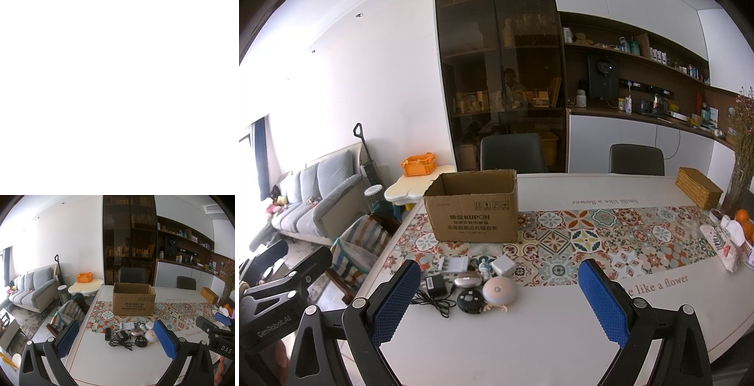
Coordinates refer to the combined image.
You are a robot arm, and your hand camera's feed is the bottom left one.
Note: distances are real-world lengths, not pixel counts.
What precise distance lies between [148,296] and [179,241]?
175.7 cm

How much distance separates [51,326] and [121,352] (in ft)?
1.199

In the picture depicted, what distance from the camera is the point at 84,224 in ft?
4.340

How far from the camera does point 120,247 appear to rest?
1299 mm

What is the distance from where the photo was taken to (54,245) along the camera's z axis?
5.011 ft

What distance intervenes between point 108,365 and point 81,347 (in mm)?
151

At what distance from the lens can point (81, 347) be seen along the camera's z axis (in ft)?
1.112

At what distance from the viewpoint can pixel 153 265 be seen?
137.3 centimetres

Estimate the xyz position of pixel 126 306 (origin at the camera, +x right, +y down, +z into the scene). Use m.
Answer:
(0.053, 0.065, 0.502)

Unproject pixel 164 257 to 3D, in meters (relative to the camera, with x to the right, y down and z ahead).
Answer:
(0.894, -0.699, 1.407)

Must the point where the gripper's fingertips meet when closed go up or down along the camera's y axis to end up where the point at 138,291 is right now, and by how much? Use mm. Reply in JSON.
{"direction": "up", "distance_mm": 59}

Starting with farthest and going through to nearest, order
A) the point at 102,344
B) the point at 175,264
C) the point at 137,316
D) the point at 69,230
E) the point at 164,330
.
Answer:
the point at 69,230 → the point at 175,264 → the point at 137,316 → the point at 102,344 → the point at 164,330

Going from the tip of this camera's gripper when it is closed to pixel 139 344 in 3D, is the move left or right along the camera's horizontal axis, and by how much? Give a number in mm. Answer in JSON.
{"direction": "right", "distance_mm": 102}

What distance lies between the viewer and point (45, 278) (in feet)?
5.314

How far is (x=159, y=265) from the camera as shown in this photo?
1.204m

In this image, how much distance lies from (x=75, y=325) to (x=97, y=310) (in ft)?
1.636

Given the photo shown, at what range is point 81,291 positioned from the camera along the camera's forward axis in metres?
1.369

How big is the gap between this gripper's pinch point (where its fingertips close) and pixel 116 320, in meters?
0.395

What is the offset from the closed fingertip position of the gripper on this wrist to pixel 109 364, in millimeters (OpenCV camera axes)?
(-28, 240, 152)

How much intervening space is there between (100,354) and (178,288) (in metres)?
1.040

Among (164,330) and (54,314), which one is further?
(54,314)

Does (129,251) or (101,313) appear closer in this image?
(101,313)

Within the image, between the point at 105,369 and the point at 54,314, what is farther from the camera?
the point at 54,314

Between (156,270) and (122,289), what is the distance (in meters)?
0.968

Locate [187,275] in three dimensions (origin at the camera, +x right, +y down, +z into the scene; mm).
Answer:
(1221, -335, 1191)

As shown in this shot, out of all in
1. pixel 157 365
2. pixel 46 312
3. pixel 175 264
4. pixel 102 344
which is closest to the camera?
pixel 157 365

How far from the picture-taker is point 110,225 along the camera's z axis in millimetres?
1083
